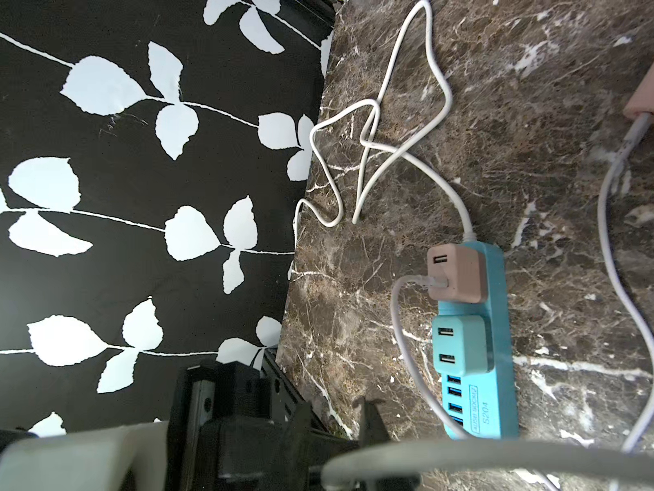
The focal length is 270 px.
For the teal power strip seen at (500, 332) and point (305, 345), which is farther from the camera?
Point (305, 345)
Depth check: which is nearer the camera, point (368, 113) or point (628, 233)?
Point (628, 233)
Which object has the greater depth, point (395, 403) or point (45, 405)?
Point (45, 405)
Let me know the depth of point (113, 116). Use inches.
~17.8 inches
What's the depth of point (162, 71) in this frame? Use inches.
~18.8 inches
